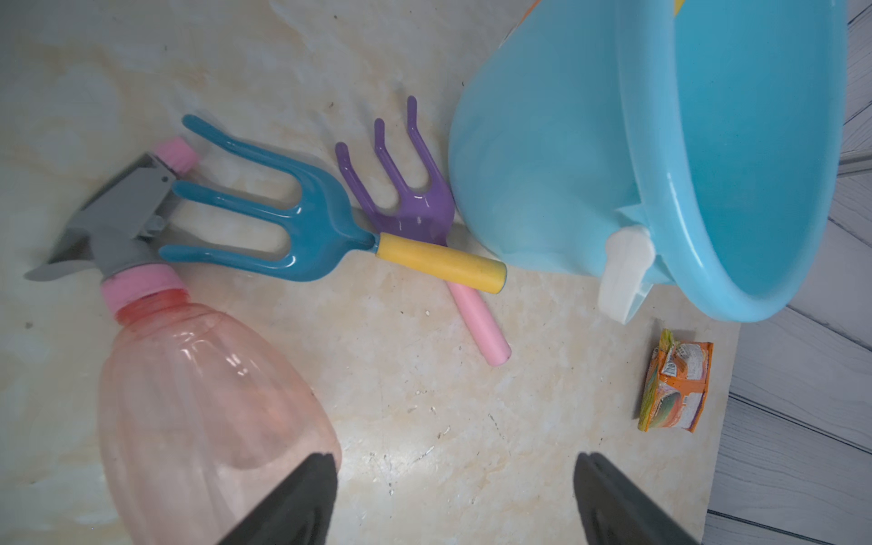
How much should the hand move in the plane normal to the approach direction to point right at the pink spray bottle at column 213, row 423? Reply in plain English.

To center the pink spray bottle at column 213, row 423 on the tool axis, the gripper moves 3.9 in left and 0.8 in down.

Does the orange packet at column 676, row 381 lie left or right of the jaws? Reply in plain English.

Aligning the TCP with the orange packet at column 676, row 381 requires a shift to the right.

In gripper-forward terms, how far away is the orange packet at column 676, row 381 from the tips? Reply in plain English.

In the pointing direction, the distance still to close between the jaws and the orange packet at column 676, row 381 is 9.7 in.

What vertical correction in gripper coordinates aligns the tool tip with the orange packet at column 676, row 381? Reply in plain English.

For the arm to point straight at the orange packet at column 676, row 381, its up/down shift in the gripper's own frame is 7.9 in down.

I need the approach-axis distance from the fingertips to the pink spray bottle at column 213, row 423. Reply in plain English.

Projected onto the approach axis, the distance from the fingertips to the pink spray bottle at column 213, row 423 comes to 1.2 in.

